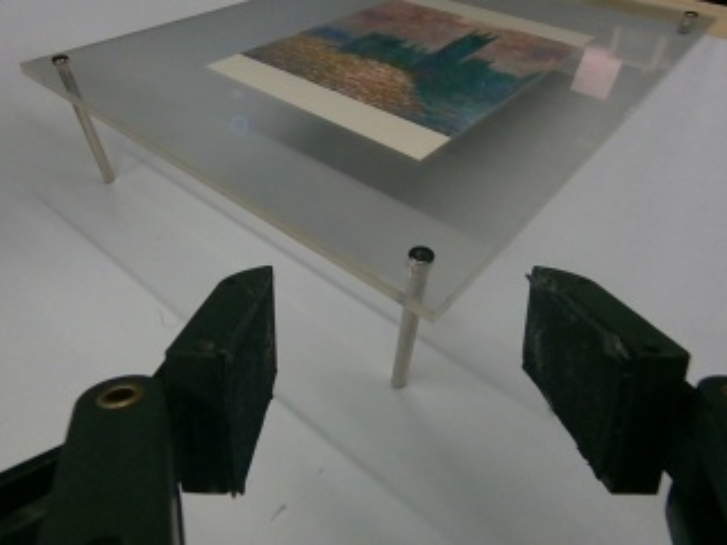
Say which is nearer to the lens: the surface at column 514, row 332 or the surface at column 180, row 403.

The surface at column 180, row 403

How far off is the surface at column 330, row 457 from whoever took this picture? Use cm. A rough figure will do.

Approximately 18 centimetres

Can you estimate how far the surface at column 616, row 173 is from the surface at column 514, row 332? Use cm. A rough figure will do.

Approximately 12 centimetres

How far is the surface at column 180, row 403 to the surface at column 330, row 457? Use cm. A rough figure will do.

Approximately 12 centimetres

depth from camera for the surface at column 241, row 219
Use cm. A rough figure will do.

Approximately 26 centimetres

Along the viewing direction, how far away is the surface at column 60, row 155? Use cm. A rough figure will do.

Approximately 31 centimetres

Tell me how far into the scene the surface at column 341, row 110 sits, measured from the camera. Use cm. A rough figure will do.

Approximately 22 centimetres

